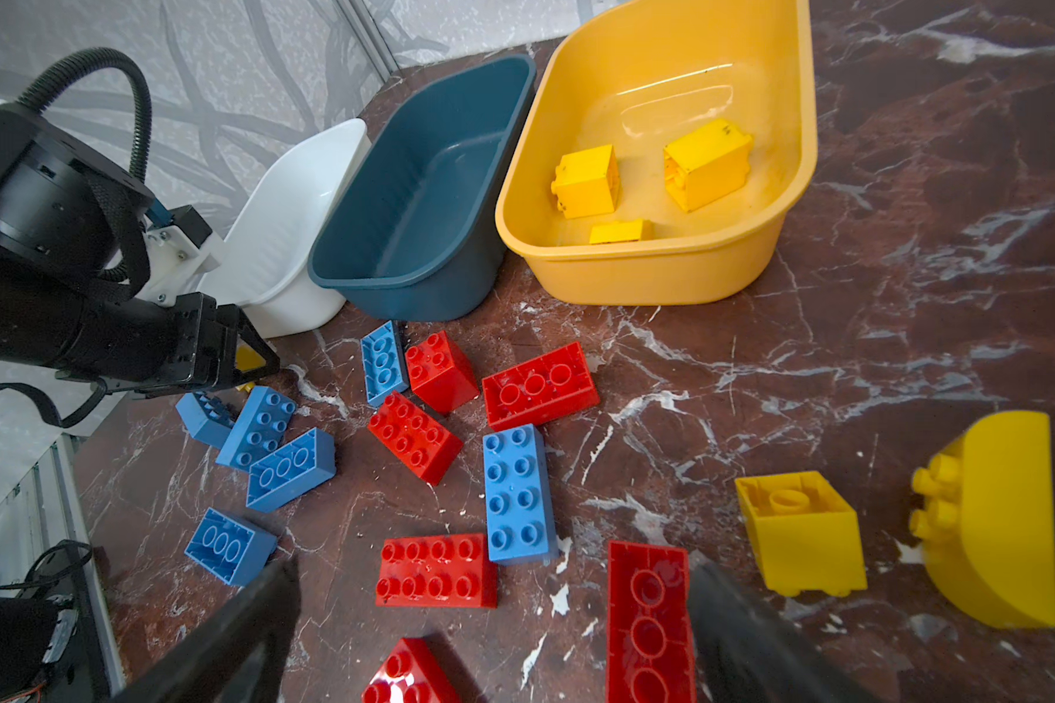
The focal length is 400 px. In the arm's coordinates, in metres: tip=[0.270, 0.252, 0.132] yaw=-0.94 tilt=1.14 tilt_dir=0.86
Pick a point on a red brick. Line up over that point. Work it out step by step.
Red brick: at (649, 620)
Spot straight below the gripper: (595, 617)
Error right in the picture ≈ 0.025 m
Error up in the picture ≈ -0.003 m
Picture right, in the arm's axes = (cos(yaw), sin(yaw)) = (cos(-0.94), sin(-0.94)) = (0.590, -0.808)
Picture up, in the arm's axes = (-sin(yaw), cos(yaw)) = (0.808, 0.590)
Move = error right × picture right + error up × picture up = 0.025 × (0.590, -0.808) + (-0.003) × (0.808, 0.590) = (0.012, -0.022) m
New position = tip + move = (0.270, 0.252) + (0.012, -0.022) = (0.282, 0.230) m
Distance to move = √(0.012² + (-0.022)²) = 0.025 m
Lined up before the move (within 0.02 m)? 0.025 ≥ 0.02, so no
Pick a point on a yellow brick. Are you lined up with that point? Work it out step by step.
Yellow brick: at (248, 359)
Spot straight below the gripper: (595, 617)
Error right in the picture ≈ -0.269 m
Error up in the picture ≈ 0.189 m
Picture right, in the arm's axes = (cos(yaw), sin(yaw)) = (cos(-0.94), sin(-0.94)) = (0.590, -0.808)
Picture up, in the arm's axes = (-sin(yaw), cos(yaw)) = (0.808, 0.590)
Move = error right × picture right + error up × picture up = -0.269 × (0.590, -0.808) + 0.189 × (0.808, 0.590) = (-0.006, 0.329) m
New position = tip + move = (0.270, 0.252) + (-0.006, 0.329) = (0.264, 0.581) m
Distance to move = √((-0.006)² + 0.329²) = 0.329 m
Lined up (within 0.02 m)? 0.329 ≥ 0.02, so no
